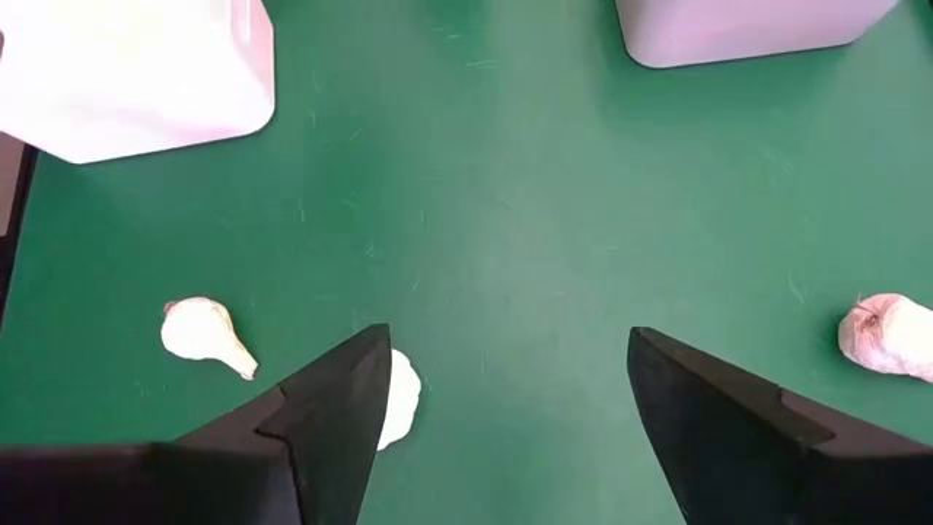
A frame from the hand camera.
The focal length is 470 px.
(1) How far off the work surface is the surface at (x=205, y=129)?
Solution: 0.7 in
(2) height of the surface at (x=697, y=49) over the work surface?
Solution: 0.9 in
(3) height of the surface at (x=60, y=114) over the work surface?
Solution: 2.5 in
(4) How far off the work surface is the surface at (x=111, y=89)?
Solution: 3.0 in
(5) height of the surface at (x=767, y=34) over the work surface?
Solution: 1.2 in
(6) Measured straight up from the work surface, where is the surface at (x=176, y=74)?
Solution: 3.0 in
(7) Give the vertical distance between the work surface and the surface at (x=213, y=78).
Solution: 2.6 in
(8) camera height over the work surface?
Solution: 12.3 in
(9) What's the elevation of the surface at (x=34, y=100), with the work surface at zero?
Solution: 3.1 in
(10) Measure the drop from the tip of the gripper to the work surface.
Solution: 8.0 in
